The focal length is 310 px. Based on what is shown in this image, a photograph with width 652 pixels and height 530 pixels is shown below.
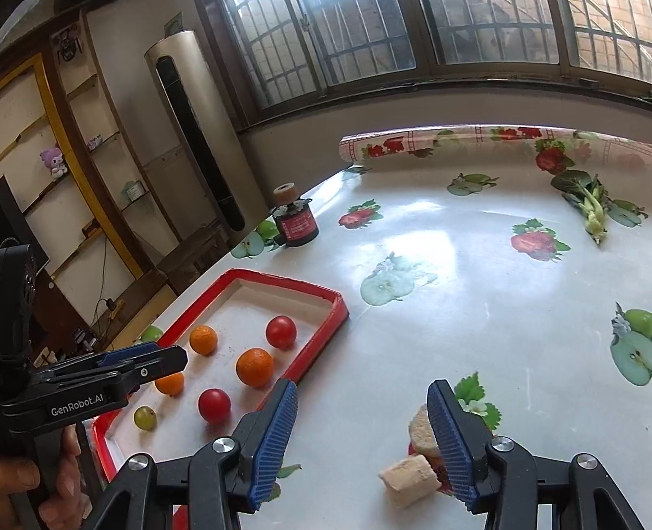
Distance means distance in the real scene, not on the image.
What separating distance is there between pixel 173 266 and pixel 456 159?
145.2cm

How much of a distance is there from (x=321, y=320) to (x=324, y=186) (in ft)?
1.184

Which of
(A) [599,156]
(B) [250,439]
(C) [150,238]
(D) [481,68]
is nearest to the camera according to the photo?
(B) [250,439]

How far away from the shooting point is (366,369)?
24.9 cm

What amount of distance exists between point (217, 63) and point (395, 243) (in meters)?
2.117

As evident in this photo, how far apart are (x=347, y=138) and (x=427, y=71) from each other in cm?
97.8

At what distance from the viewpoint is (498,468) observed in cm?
5.8

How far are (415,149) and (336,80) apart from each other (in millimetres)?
1433

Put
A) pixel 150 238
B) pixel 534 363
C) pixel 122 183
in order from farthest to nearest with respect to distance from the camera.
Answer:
1. pixel 150 238
2. pixel 122 183
3. pixel 534 363

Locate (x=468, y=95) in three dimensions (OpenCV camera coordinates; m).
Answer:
(0.563, -0.740, 1.045)

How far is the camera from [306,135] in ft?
5.749

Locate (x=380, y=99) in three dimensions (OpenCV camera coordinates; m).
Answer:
(0.238, -0.819, 1.324)

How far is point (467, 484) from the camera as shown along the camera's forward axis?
5.9 centimetres

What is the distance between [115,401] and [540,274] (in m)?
0.366

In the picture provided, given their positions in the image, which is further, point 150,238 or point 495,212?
point 150,238

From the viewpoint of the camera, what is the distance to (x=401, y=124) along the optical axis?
134.1cm

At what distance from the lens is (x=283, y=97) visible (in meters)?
1.949

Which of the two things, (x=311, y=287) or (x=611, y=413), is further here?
(x=311, y=287)

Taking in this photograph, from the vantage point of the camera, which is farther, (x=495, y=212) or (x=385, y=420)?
(x=495, y=212)

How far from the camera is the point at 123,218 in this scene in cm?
168.0

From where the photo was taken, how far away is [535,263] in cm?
27.4

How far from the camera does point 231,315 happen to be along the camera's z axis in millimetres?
378

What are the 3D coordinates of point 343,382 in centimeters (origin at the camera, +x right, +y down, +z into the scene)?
(1.4, 10.0, 24.7)
